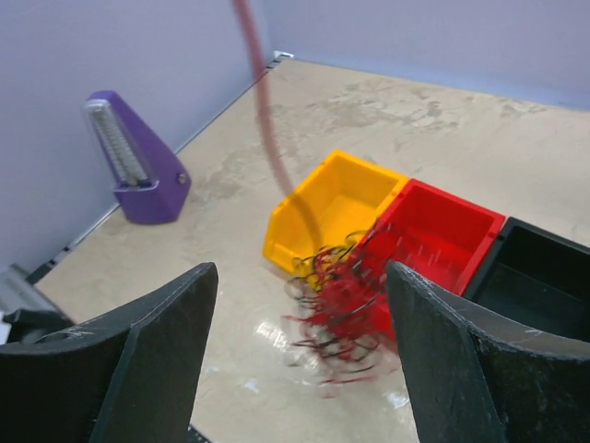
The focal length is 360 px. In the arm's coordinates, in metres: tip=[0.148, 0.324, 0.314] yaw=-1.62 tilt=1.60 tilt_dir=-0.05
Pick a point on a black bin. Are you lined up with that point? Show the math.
Black bin: at (531, 279)
Spot straight below the gripper: (359, 433)
Offset right in the picture ≈ 0.223 m
Offset up in the picture ≈ 0.154 m
Picture right, in the arm's axes = (cos(yaw), sin(yaw)) = (cos(-1.62), sin(-1.62)) = (-0.049, -0.999)
Picture up, in the arm's axes = (-sin(yaw), cos(yaw)) = (0.999, -0.049)
Move = offset right × picture right + offset up × picture up = 0.223 × (-0.049, -0.999) + 0.154 × (0.999, -0.049) = (0.143, -0.230) m
Target = tip + move = (0.148, 0.324) + (0.143, -0.230) = (0.291, 0.094) m
Distance to move = √(0.143² + (-0.230)²) = 0.271 m
Lined up (within 0.02 m)? 0.271 ≥ 0.02, so no
